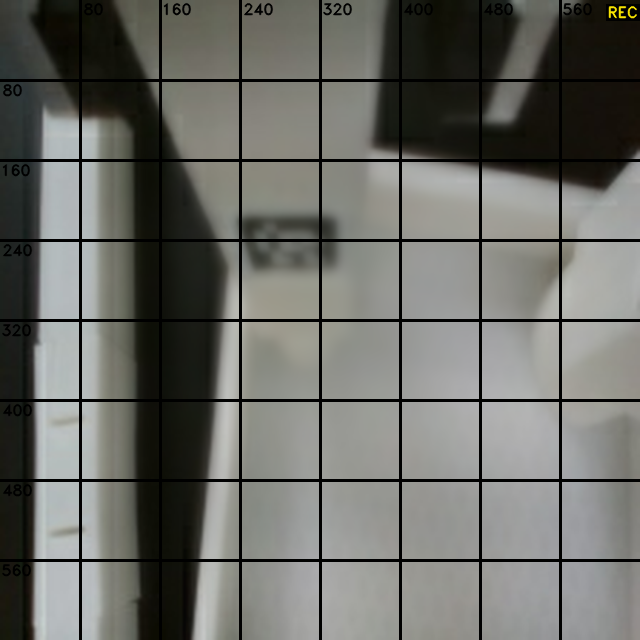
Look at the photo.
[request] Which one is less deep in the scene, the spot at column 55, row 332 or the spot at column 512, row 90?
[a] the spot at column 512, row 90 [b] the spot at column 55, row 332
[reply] a
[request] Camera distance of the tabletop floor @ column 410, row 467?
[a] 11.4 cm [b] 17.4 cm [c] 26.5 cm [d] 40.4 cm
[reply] b
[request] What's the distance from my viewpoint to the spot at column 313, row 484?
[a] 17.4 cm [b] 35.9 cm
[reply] a
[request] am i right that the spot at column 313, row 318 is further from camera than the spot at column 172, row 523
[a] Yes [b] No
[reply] b
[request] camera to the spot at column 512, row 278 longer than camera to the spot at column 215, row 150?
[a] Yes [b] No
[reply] a
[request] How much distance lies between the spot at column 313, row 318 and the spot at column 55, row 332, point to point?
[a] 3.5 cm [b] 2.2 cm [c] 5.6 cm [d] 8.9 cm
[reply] d
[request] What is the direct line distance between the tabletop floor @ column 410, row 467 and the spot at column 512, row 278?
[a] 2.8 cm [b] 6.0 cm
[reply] b
